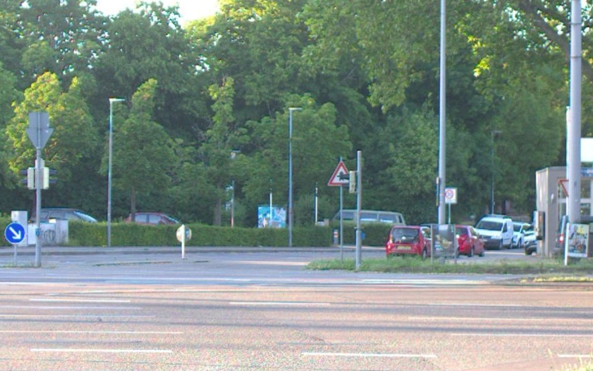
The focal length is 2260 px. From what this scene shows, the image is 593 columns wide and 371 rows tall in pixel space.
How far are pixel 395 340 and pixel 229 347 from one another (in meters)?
2.69

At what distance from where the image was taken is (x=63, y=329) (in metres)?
28.1

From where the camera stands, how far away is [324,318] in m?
31.1

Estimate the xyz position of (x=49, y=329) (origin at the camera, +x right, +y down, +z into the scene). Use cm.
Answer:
(-308, 178, 2810)

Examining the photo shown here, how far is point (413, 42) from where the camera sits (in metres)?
71.1

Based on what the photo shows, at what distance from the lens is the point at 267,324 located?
97.5ft

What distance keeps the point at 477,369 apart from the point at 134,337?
4.95 metres

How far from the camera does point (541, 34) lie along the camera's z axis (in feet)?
246

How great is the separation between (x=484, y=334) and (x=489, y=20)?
150ft

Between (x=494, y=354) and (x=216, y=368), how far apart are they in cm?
409

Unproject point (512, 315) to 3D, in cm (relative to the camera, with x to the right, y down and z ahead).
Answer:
(308, 184, 3238)

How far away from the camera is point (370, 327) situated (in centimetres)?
2936

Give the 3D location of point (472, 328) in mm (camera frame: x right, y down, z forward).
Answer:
(2288, 1842, 29537)

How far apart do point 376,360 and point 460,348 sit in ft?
6.73

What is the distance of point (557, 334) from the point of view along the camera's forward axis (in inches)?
1129

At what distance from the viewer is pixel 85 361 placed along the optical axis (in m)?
23.4

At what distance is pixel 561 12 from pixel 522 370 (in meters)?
53.5

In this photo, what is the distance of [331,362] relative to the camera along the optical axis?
24385 mm
